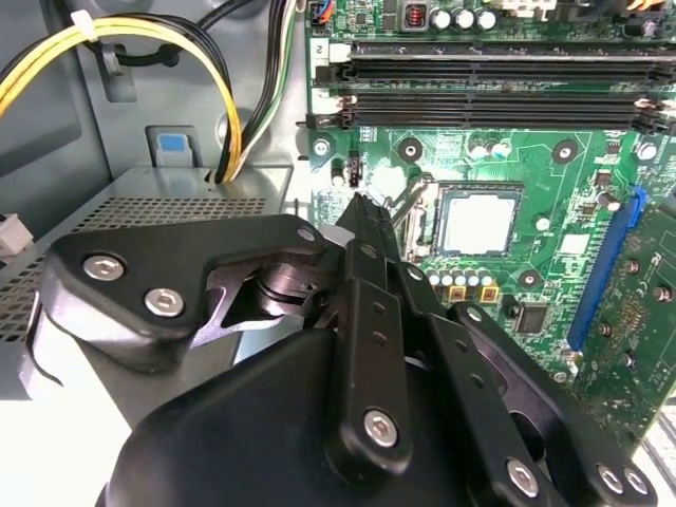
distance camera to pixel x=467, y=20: 0.164m.
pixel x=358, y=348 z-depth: 0.081m.
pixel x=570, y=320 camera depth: 0.256m.
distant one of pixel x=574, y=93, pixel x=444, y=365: Pixel x=574, y=93.
